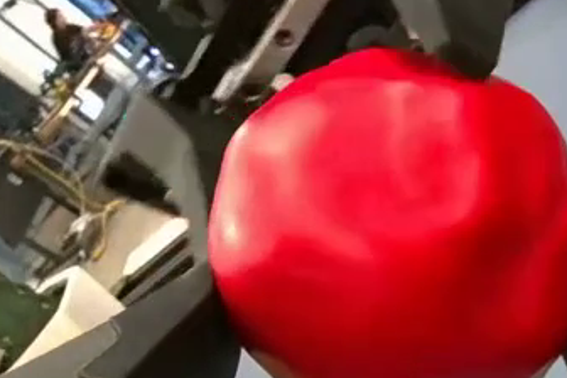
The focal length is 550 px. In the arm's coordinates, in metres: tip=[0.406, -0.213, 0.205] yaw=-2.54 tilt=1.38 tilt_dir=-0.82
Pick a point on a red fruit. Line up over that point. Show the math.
Red fruit: pixel (400, 248)
Going straight down, the gripper lands at: (397, 280)
Error right in the image ~ 0.014 m
Error up in the image ~ -0.020 m (measured in the arm's xy plane; from this camera angle, the point appears above the landing spot)
Image right, in the arm's axes = (cos(yaw), sin(yaw)) = (cos(-2.54), sin(-2.54)) = (-0.824, -0.566)
Image up, in the arm's axes = (-sin(yaw), cos(yaw)) = (0.566, -0.824)
Move = error right * image right + error up * image up = 0.014 * (-0.824, -0.566) + (-0.020) * (0.566, -0.824) = (-0.023, 0.009) m
Target = tip + move = (0.406, -0.213) + (-0.023, 0.009) = (0.383, -0.204) m
Length of the move = sqrt((-0.023)**2 + 0.009**2) = 0.025 m
Lined up before moving (within 0.02 m)? 0.025 >= 0.02, so no
